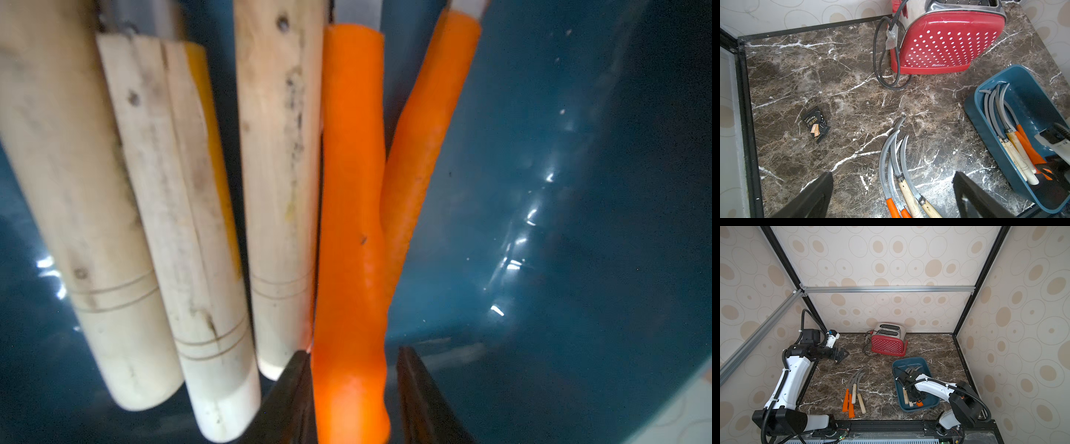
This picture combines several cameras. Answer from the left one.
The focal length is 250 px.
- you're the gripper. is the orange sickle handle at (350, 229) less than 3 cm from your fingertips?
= no
